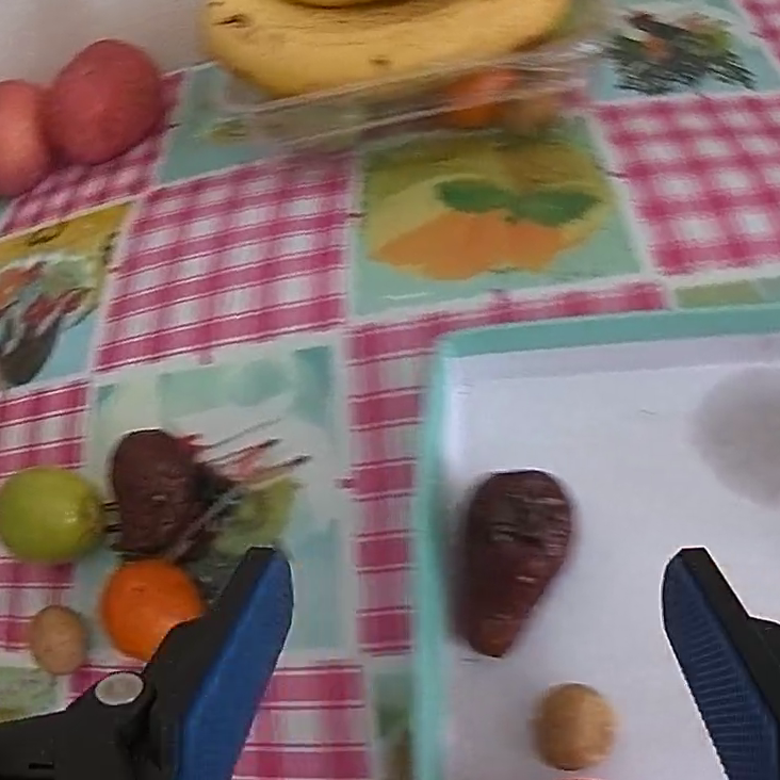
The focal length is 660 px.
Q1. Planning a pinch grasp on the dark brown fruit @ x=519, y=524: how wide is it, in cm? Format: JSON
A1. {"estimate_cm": 2.9}

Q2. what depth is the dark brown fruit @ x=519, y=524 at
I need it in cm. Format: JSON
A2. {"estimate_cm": 17.7}

